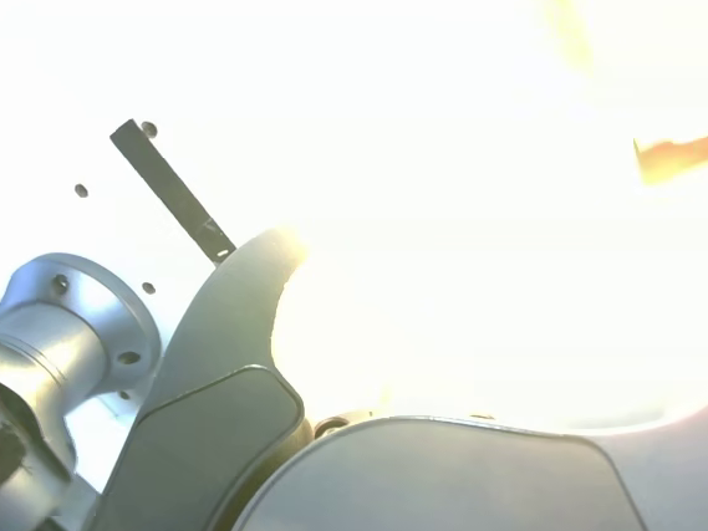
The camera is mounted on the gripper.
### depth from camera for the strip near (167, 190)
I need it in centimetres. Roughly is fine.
26 centimetres

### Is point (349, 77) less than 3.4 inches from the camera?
no

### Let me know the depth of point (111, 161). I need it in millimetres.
254 millimetres

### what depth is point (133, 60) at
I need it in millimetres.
223 millimetres

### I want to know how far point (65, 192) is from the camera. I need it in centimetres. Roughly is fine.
27 centimetres

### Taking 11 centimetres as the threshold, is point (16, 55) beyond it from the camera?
yes

